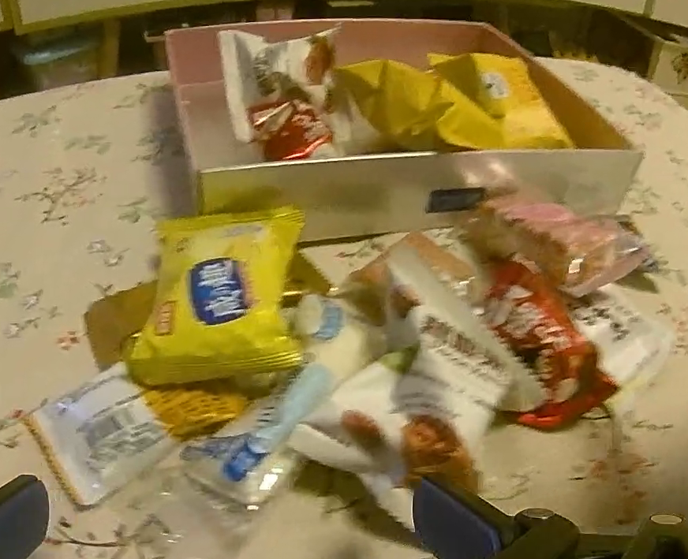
Query: The spot at pixel (x=304, y=156) is how far from the camera (centimetres)? Roughly is fine.
Result: roughly 29 centimetres
Query: depth of the spot at pixel (x=614, y=86) relative to the spot at pixel (x=539, y=458), how much more
Answer in centimetres. Roughly is fine.
Result: roughly 30 centimetres
Query: What's the distance to the spot at pixel (x=312, y=543) from the camera position (centimetres)? Roughly is fine.
Result: roughly 18 centimetres
Query: how far apart the spot at pixel (x=312, y=543) and the spot at pixel (x=32, y=60)
Answer in centimetres. Roughly is fine.
Result: roughly 107 centimetres
Query: How far off is the spot at pixel (x=173, y=214) from whoever took this picture (centimetres)? Roughly is fine.
Result: roughly 30 centimetres
Query: Is the spot at pixel (x=555, y=325) set back farther from the camera than the spot at pixel (x=32, y=60)? Reply YES or NO.
Result: NO
